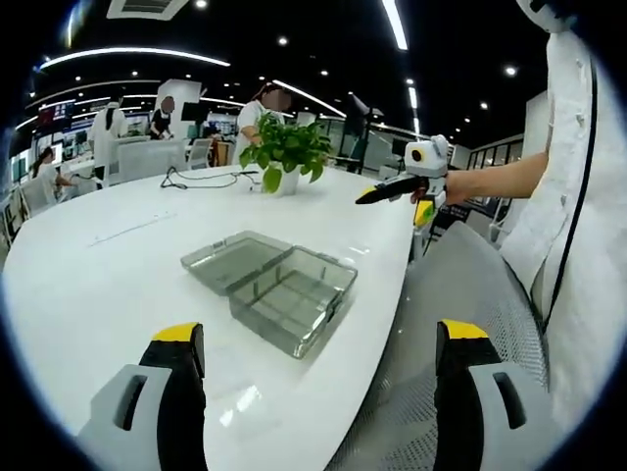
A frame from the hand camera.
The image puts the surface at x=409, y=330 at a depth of 10 inches.
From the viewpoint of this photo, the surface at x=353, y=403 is 6 inches away.
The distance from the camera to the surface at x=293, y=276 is 14 inches.
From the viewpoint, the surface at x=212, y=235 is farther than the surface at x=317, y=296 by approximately 4 inches.
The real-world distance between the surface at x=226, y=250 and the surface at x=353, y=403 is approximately 12 inches.
